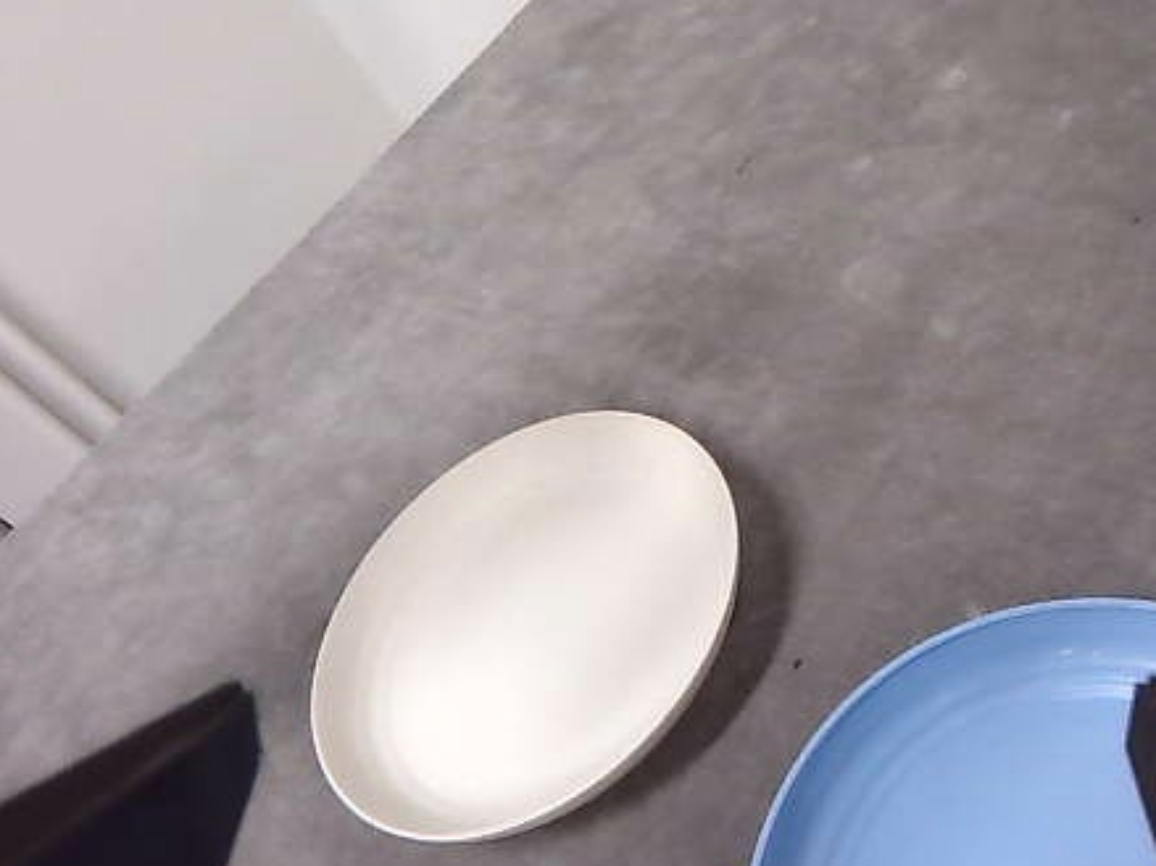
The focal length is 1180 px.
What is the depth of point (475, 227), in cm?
74.2
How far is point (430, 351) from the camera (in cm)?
67.7
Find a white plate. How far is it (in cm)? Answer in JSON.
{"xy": [527, 627], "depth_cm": 50.0}
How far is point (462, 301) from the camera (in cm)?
69.7
